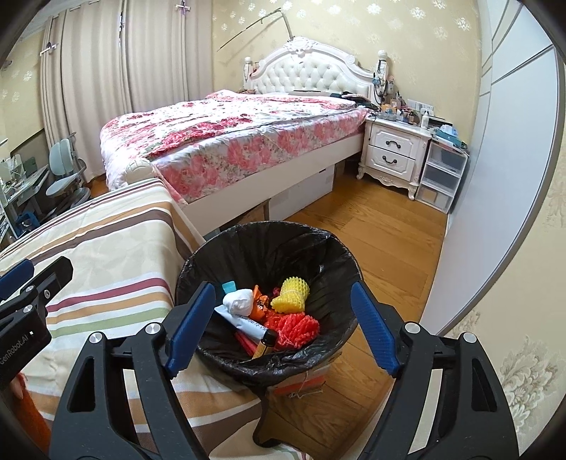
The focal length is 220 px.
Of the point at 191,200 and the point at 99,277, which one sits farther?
the point at 191,200

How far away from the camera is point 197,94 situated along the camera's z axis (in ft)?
8.384

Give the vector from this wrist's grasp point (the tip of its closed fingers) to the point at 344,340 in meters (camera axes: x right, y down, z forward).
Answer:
(0.067, 0.088, 0.085)

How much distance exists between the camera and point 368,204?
1486 millimetres

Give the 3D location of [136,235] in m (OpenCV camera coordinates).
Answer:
(-0.213, 0.010, 0.262)

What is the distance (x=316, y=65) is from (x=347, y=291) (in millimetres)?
2330

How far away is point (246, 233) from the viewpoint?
0.396 metres

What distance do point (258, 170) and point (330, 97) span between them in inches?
42.29

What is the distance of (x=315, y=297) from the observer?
345 millimetres

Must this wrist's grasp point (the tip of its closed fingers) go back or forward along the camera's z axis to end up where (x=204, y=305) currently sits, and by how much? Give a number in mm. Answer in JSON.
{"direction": "back", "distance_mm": 35}

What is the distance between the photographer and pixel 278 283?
0.438m

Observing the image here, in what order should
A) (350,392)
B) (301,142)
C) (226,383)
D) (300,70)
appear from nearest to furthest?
(226,383)
(350,392)
(301,142)
(300,70)

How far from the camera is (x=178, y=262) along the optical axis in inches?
12.51

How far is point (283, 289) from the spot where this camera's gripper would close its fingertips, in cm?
24.1

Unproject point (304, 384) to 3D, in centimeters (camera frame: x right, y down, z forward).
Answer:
(6.0, 46.1, 52.5)

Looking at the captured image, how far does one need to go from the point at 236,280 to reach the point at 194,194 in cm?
47.4

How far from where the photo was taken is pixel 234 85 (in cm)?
268.8

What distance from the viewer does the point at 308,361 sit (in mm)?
199

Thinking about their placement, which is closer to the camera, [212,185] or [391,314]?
[391,314]

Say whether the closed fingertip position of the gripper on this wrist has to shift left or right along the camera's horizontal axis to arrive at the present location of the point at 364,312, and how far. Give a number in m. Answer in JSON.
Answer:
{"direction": "right", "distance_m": 0.036}

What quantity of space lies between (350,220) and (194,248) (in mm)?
1107

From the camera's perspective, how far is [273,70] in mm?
2125

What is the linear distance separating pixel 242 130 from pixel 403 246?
1.052 meters

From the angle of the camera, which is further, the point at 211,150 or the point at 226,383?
the point at 211,150

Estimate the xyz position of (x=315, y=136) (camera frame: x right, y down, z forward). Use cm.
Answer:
(17.2, -50.9, 112.4)

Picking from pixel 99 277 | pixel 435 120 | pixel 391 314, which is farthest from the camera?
pixel 435 120

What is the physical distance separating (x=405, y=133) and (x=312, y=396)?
5.494 ft
